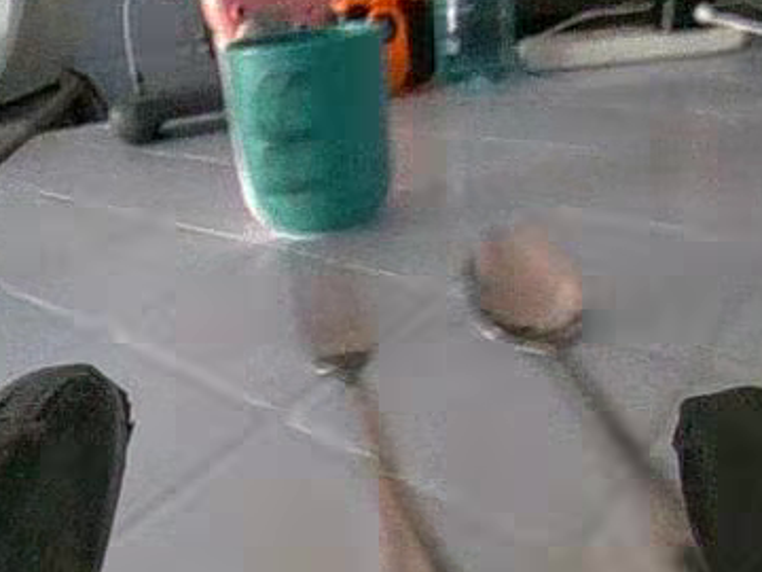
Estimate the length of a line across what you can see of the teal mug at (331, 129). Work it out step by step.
Physical size ≈ 7.3 cm
Endpoints: (232, 140), (386, 123)
Size in pixels = √((386 − 232)² + (140 − 123)²) = 155 px
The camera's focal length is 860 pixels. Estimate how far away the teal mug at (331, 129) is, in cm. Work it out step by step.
Distance = focal length × physical size ÷ size in pixels = 860 × 7.3 ÷ 155 = 40.5 cm
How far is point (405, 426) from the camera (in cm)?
25.7
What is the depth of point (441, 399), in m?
0.268
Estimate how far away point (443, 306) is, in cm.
33.1
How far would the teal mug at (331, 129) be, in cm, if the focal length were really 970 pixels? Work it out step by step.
Distance = focal length × physical size ÷ size in pixels = 970 × 7.3 ÷ 155 = 45.7 cm
